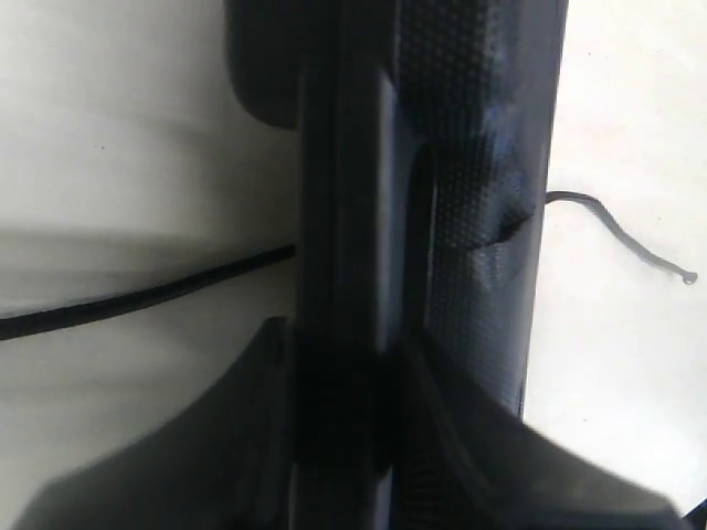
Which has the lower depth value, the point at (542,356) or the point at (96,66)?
The point at (96,66).
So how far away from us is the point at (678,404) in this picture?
58.3 centimeters.
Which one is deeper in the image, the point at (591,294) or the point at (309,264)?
The point at (591,294).
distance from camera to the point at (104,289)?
19.5 centimeters.
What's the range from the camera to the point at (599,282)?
43.3 centimeters.
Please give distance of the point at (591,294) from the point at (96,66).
38.1 centimeters.
